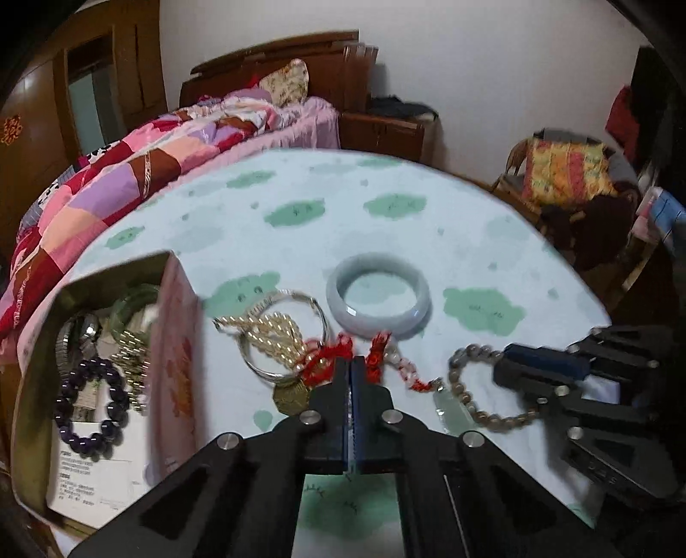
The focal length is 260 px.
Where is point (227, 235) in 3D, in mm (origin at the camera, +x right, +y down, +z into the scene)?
(-120, -62, 245)

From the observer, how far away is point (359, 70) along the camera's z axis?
118.9cm

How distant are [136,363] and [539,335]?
0.28 m

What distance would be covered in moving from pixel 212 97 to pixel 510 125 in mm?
2355

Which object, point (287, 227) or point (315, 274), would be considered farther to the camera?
point (287, 227)

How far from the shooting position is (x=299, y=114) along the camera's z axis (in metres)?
1.22

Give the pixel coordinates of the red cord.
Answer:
(326,365)

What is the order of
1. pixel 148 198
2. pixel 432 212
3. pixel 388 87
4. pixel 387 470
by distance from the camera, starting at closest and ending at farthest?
pixel 387 470
pixel 432 212
pixel 148 198
pixel 388 87

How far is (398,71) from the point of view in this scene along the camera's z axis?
125.4 centimetres

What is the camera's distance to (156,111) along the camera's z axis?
6.595 ft

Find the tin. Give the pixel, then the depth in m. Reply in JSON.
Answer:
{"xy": [172, 344], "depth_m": 0.128}

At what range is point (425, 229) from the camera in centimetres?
24.4

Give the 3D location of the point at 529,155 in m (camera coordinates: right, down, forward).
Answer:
(0.799, -0.610, 0.818)

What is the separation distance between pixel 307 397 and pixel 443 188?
289 millimetres

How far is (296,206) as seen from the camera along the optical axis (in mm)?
273

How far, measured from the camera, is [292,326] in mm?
174

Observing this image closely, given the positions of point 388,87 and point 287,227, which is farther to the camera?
point 388,87

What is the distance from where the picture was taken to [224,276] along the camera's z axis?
8.19 inches

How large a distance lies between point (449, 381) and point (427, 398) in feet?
0.06
